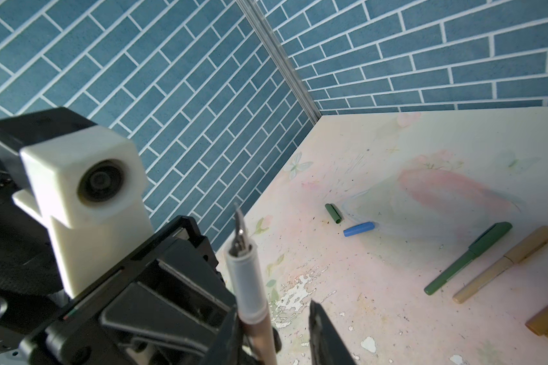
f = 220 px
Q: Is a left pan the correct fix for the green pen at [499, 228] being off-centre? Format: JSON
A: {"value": "no"}
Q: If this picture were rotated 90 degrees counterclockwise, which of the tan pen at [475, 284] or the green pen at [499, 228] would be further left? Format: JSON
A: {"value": "the green pen"}
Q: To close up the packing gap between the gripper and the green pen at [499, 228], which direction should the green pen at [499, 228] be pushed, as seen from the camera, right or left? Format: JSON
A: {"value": "left"}
